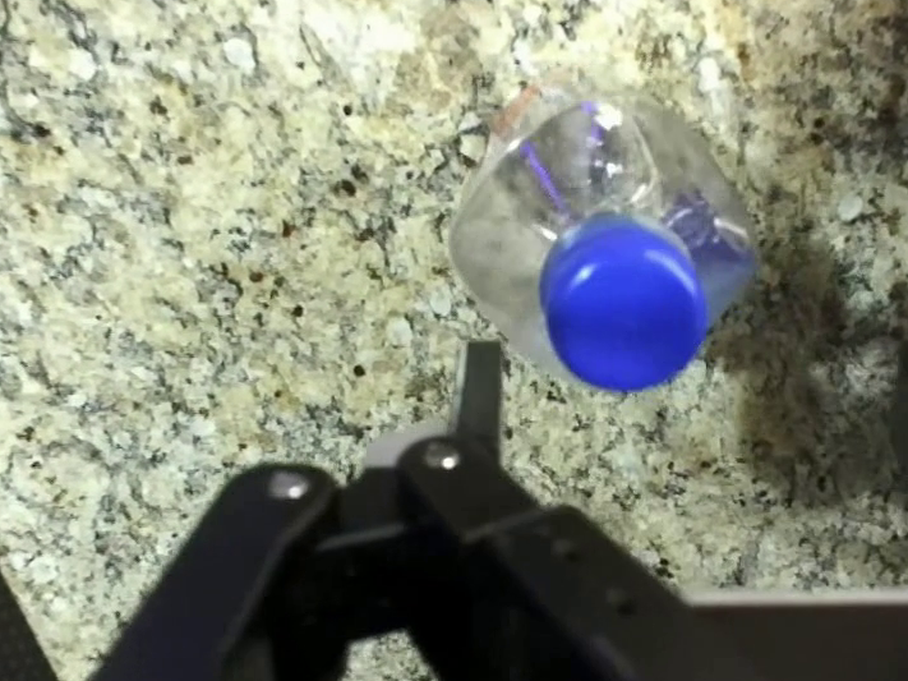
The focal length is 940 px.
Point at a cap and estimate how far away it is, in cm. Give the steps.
Pixel: (623, 306)
Edges: (546, 322), (701, 283)
Apparent span = √((701 - 546)² + (322 - 283)²) = 160 px
Actual span ≈ 2.9 cm
Depth = focal length × actual span / apparent span = 940 × 2.9 / 160 = 17.0 cm
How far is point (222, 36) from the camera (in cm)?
32.6
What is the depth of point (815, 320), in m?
0.36
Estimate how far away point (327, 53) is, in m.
0.33
